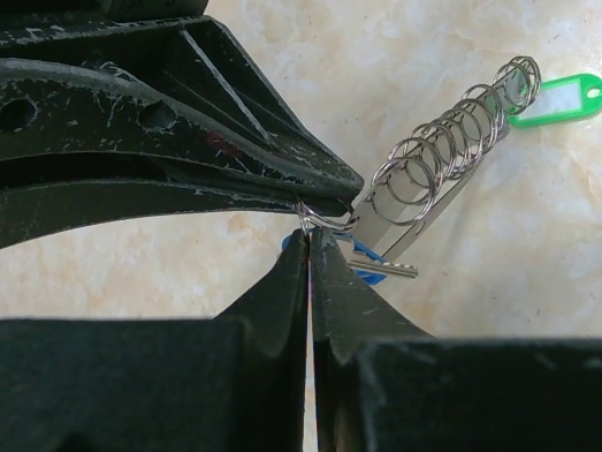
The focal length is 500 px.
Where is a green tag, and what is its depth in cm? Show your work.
Location: (571, 99)
Edges: (552, 81), (561, 122)
Size in pixels = √((561 − 552)² + (122 − 81)²) = 42 px
Real size ≈ 2.1 cm
Depth = focal length × real size ÷ size in pixels = 500 × 2.1 ÷ 42 = 25.0 cm
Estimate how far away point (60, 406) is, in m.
0.030
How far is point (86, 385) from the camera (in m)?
0.031
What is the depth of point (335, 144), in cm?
33.7
